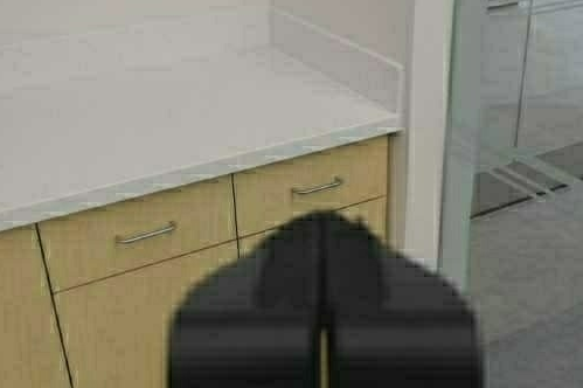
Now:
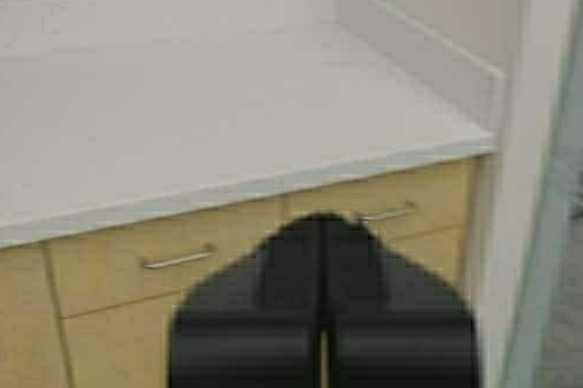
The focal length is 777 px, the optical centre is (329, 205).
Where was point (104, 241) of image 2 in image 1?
[85, 222]
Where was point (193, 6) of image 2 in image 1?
[143, 37]
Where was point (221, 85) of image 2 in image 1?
[172, 98]
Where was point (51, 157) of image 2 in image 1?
[35, 159]
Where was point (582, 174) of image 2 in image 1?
[479, 146]
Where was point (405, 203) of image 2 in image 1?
[332, 178]
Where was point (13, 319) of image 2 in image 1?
[13, 293]
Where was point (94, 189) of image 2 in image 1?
[73, 179]
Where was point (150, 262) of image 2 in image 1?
[123, 238]
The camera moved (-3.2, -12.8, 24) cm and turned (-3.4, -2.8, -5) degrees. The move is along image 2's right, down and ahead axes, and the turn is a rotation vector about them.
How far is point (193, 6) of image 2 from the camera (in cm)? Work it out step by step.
In image 1: (143, 37)
Lens distortion: small
Corrected for the turn = (143, 37) rotated by (3.4, 2.8, 5) degrees = (198, -24)
Parallax in y = -24 − 6 = -30 px
Pixels from centre = -24 − 205 = -229 px
Depth = (focal length × move down − pixels from centre × move ahead) / parallax = (777 × (-12.8) − (-229) × 24) / (-30) = (-9945.6 − (-5496)) / (-30) = -4449.6 / (-30) = 148.3 cm
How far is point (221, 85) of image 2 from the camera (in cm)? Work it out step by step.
In image 1: (172, 98)
Lens distortion: small
Corrected for the turn = (172, 98) rotated by (3.4, 2.8, 5) degrees = (222, 40)
Parallax in y = 40 − 85 = -45 px
Pixels from centre = 40 − 205 = -165 px
Depth = (focal length × move down − pixels from centre × move ahead) / parallax = (777 × (-12.8) − (-165) × 24) / (-45) = (-9945.6 − (-3960)) / (-45) = -5985.6 / (-45) = 133.0 cm
